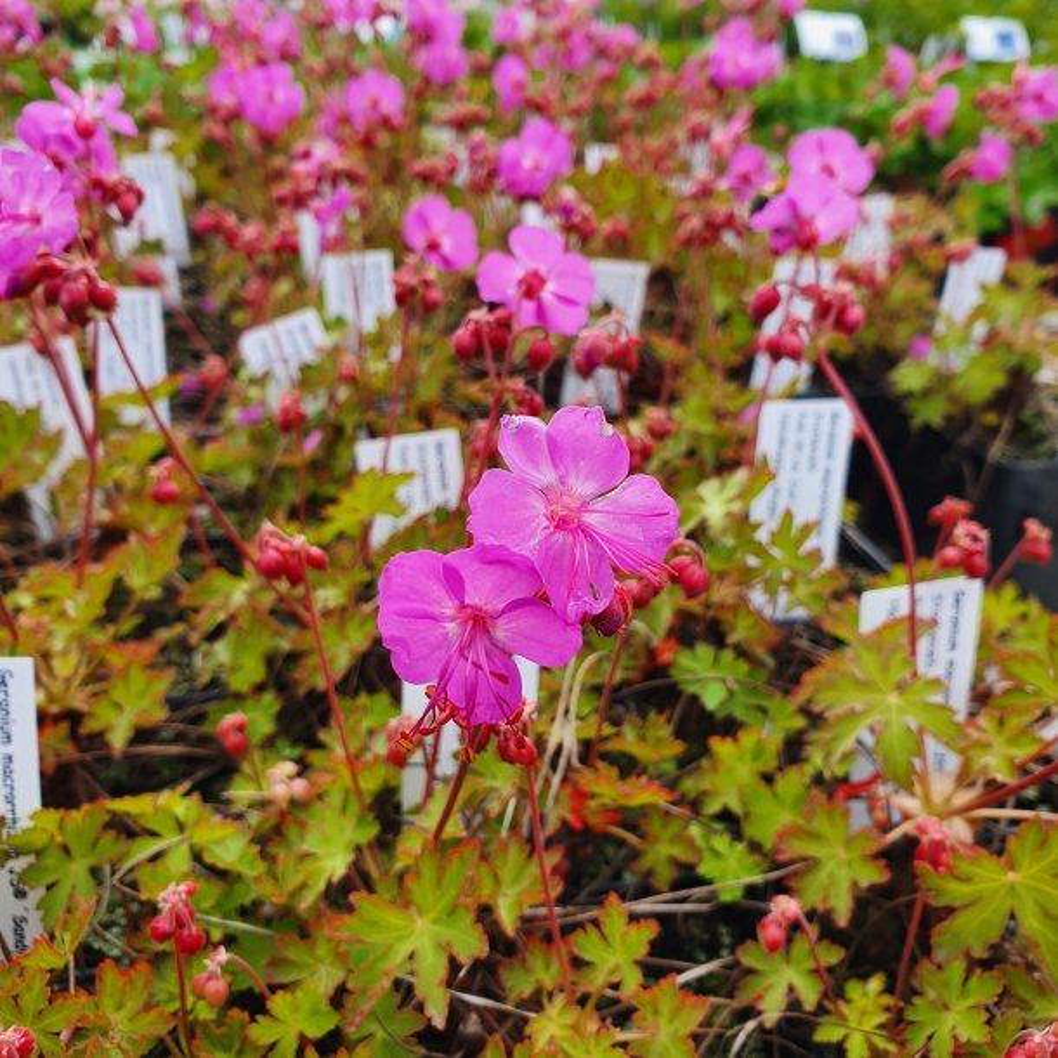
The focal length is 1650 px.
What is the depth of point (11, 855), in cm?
44.2
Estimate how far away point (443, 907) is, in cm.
41.7
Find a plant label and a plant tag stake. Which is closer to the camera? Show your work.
Plant label: at (937, 639), depth ≈ 50.3 cm
Plant tag stake: at (803, 474), depth ≈ 56.0 cm
Depths: 50.3 < 56.0
Answer: plant label
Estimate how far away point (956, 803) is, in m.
0.492
